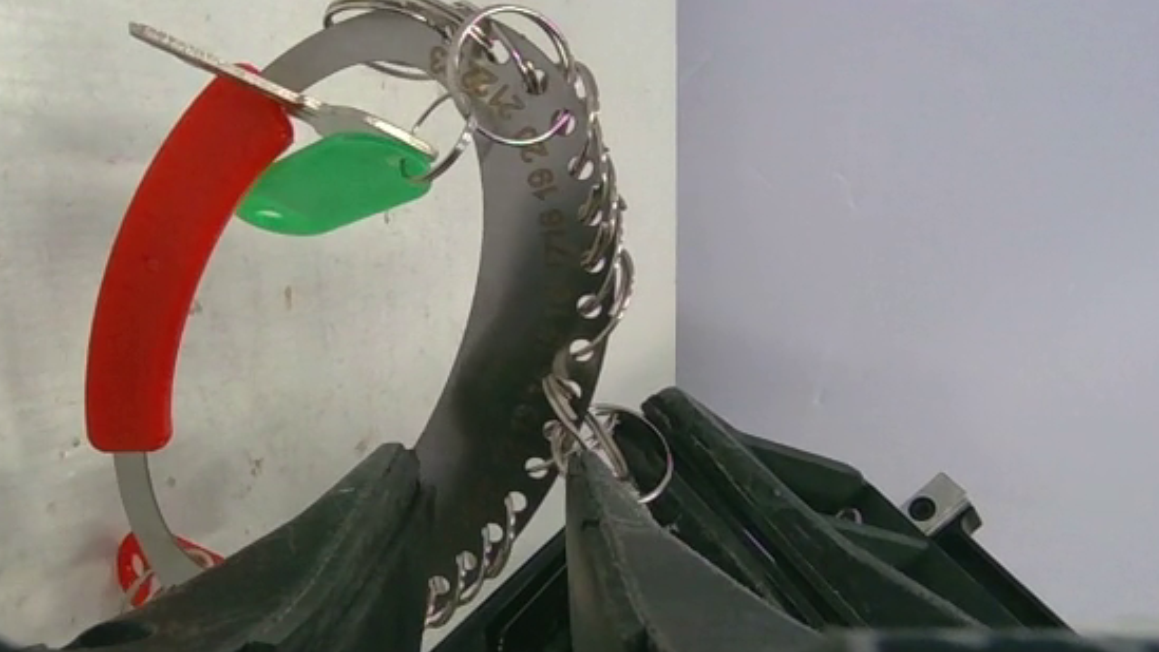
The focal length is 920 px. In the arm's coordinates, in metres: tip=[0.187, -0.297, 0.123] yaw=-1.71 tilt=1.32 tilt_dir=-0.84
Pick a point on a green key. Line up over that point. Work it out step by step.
Green key: at (351, 178)
Going straight down, the gripper lands at: (141, 436)
Offset right in the picture ~ 0.005 m
Offset up in the picture ~ 0.048 m
Picture right, in the arm's axes = (cos(yaw), sin(yaw)) = (cos(-1.71), sin(-1.71)) = (-0.139, -0.990)
Picture up, in the arm's axes = (-sin(yaw), cos(yaw)) = (0.990, -0.139)
Move = offset right * picture right + offset up * picture up = 0.005 * (-0.139, -0.990) + 0.048 * (0.990, -0.139) = (0.047, -0.012) m
New position = tip + move = (0.187, -0.297) + (0.047, -0.012) = (0.234, -0.309) m
Length of the move = sqrt(0.047**2 + (-0.012)**2) = 0.049 m
Lined up to begin with (within 0.02 m)? 0.049 >= 0.02, so no
